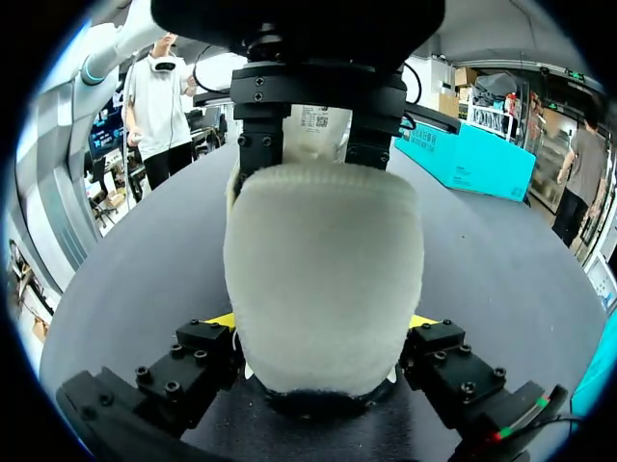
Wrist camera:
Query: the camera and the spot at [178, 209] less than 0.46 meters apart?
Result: Yes
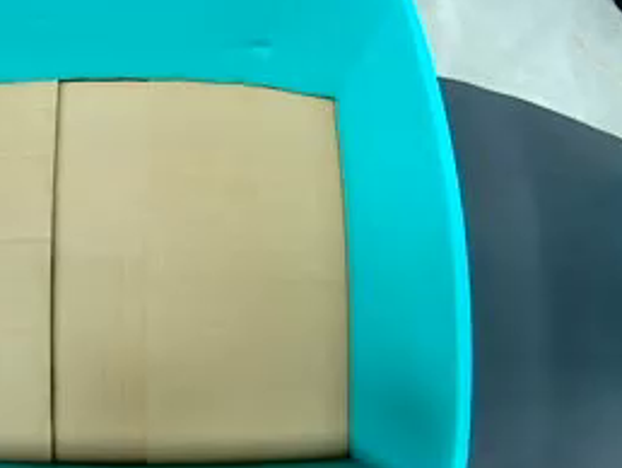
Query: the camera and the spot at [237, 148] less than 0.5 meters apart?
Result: Yes
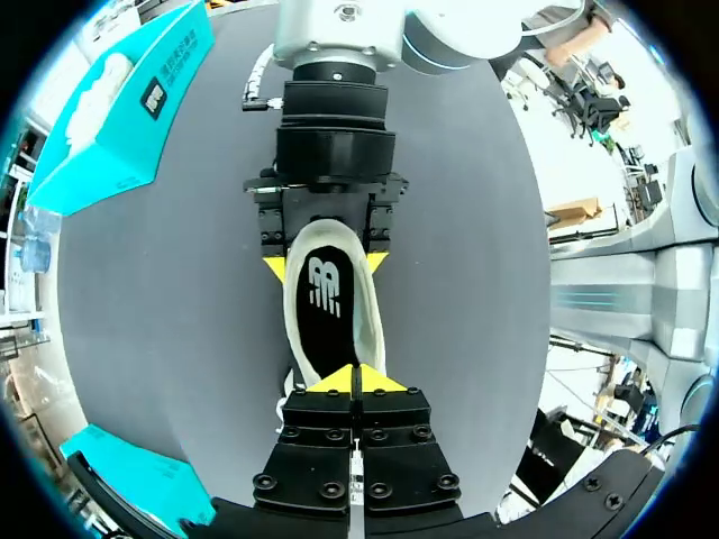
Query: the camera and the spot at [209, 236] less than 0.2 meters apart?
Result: No
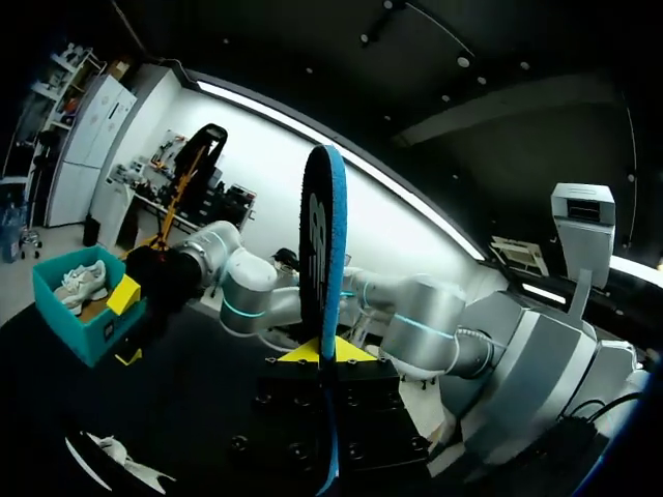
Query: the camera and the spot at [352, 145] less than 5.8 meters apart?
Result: Yes
